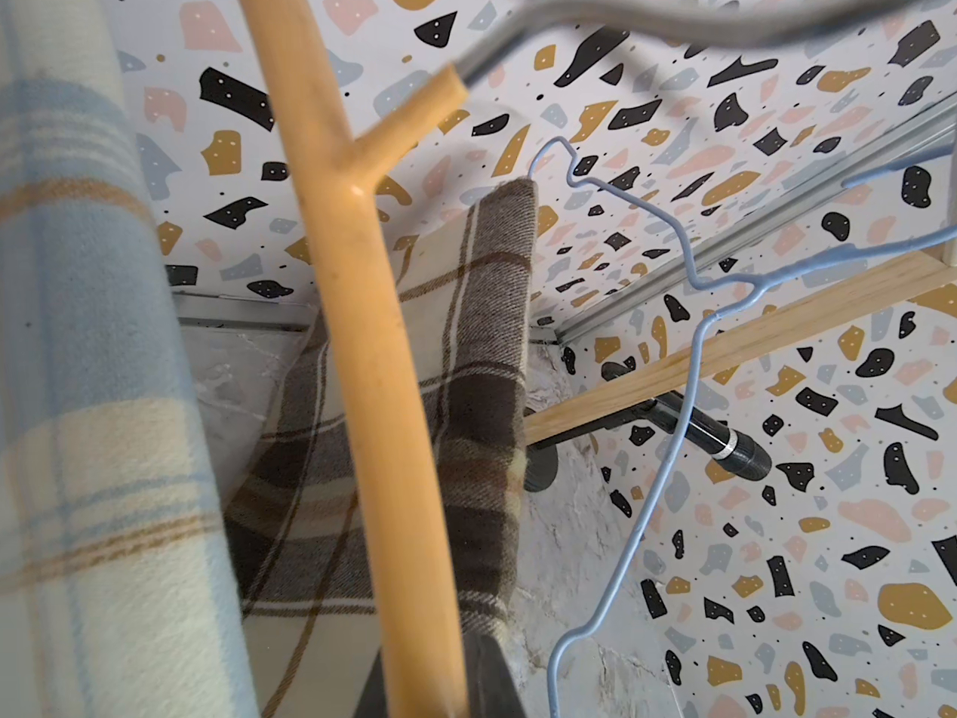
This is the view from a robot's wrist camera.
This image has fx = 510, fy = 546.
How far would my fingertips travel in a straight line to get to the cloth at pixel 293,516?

30.8 cm

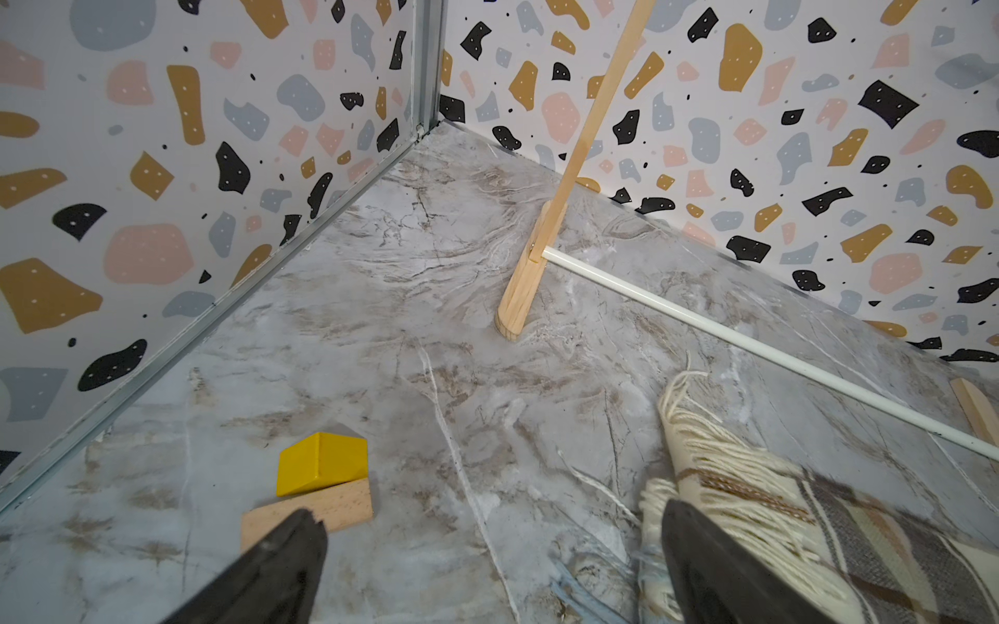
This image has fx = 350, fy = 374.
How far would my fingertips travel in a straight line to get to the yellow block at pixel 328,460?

17.2 cm

